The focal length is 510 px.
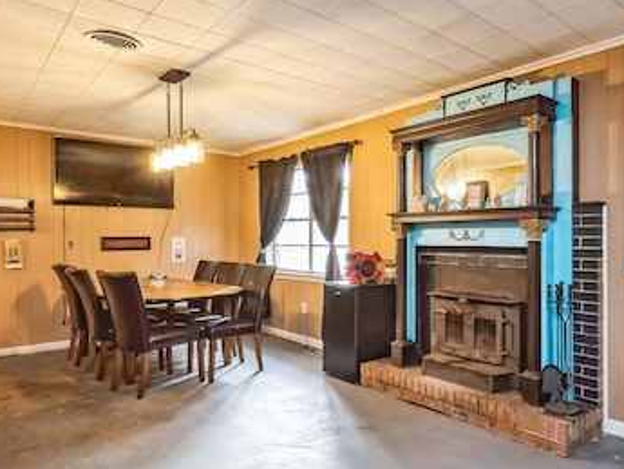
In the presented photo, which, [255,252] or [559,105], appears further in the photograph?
[255,252]

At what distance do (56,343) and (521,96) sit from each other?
17.8 ft

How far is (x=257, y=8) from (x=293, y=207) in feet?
11.8

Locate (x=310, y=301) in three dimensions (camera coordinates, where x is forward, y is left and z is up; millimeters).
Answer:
(5799, -30, -750)

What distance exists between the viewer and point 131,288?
13.2 ft

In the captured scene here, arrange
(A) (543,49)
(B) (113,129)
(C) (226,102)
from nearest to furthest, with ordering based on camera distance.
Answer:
1. (A) (543,49)
2. (C) (226,102)
3. (B) (113,129)

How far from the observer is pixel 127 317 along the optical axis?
4151mm

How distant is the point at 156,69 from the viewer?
12.8ft

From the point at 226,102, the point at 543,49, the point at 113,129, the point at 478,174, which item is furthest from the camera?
the point at 113,129

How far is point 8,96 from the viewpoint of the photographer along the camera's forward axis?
4904mm

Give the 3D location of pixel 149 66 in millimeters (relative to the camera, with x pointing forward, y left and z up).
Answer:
(3843, 1080, 1172)

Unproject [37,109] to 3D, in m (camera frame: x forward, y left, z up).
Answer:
(5.33, 2.46, 1.16)

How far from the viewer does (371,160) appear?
15.9ft

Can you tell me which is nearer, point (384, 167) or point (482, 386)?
point (482, 386)

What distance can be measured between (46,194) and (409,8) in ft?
15.8

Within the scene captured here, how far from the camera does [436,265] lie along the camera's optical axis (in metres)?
3.92

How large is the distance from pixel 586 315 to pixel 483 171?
50.3 inches

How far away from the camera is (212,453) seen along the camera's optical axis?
3.00 meters

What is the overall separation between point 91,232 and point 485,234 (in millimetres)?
4621

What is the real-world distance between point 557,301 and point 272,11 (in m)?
2.38

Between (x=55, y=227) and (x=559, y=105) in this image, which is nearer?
(x=559, y=105)

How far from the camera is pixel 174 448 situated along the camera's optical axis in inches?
123

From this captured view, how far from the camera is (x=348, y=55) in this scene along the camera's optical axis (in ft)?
11.0
